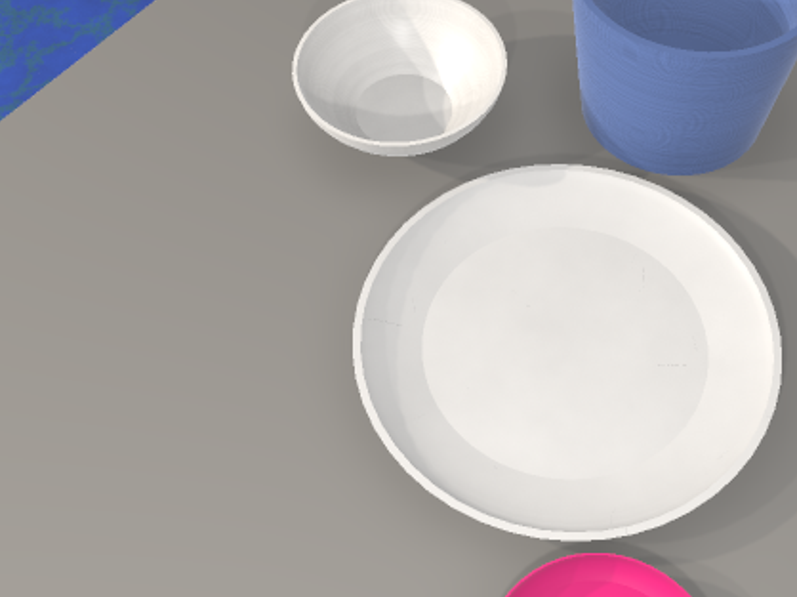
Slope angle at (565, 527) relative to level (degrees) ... 29
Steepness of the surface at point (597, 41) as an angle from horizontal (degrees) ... 83
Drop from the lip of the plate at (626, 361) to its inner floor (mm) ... 14
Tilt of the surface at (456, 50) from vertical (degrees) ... 41
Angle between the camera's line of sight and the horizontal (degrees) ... 58
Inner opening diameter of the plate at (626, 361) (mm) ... 232
